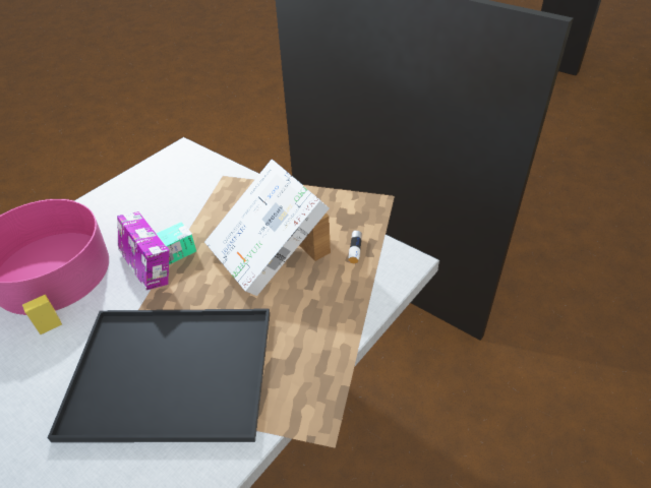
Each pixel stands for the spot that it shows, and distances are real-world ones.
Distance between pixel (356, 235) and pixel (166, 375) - 38.5 centimetres
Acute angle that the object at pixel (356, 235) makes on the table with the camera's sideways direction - 82 deg
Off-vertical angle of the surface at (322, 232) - 0 deg
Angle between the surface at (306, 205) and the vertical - 54 deg
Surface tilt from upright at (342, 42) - 0 deg
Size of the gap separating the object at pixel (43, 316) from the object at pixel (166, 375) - 5.7 centimetres
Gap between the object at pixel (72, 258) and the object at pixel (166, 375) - 5.7 centimetres
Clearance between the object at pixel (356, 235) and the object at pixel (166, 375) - 16.3 centimetres
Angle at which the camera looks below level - 44 deg
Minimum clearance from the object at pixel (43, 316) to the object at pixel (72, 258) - 1.4 centimetres
